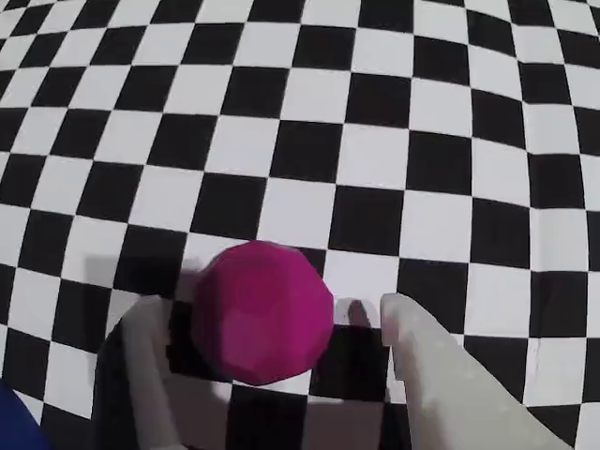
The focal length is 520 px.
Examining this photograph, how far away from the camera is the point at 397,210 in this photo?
0.15 meters

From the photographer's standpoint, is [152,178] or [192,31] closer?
[152,178]

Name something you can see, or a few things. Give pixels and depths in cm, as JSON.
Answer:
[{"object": "pink ball", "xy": [262, 311], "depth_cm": 10.3}]

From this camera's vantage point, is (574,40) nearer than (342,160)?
No

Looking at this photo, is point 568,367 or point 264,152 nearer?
point 568,367

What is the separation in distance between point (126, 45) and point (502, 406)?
17.4 centimetres

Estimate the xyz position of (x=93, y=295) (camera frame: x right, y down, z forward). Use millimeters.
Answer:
(-72, 22, 135)

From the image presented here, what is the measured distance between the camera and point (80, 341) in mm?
130

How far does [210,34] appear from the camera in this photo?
6.72 inches

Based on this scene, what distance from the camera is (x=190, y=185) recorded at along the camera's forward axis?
0.490ft

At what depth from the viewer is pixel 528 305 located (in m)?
0.14

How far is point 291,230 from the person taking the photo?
0.476ft

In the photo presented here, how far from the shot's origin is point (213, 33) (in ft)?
0.56

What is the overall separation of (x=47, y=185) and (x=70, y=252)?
0.092ft

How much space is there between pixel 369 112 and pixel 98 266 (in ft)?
0.32

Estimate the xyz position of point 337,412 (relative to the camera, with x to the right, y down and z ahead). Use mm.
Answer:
(0, 50, 126)

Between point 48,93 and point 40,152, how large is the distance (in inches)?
1.08

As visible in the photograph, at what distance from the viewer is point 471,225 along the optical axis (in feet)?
0.48
